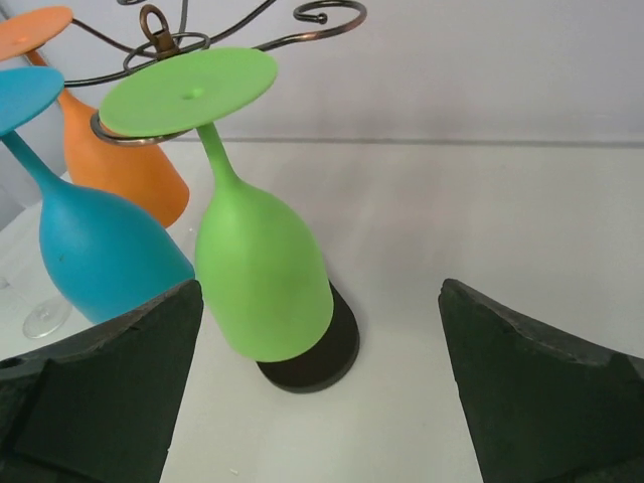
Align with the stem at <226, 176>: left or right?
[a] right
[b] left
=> b
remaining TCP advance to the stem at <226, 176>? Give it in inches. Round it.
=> 3 inches
